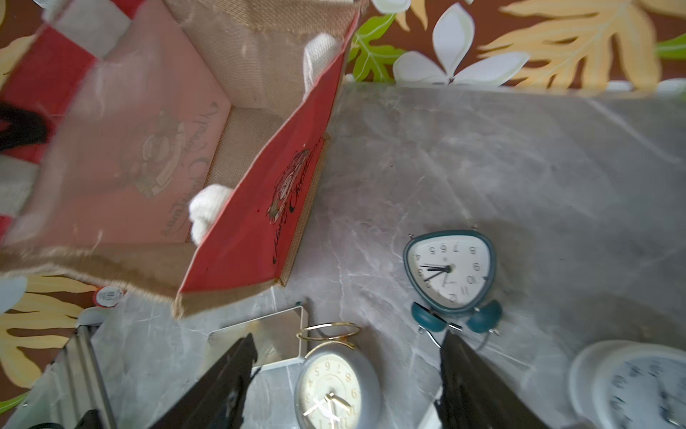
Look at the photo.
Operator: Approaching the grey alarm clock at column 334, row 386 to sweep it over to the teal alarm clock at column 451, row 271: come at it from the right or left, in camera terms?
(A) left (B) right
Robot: (A)
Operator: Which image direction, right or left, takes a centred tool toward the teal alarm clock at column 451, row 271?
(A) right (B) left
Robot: (A)
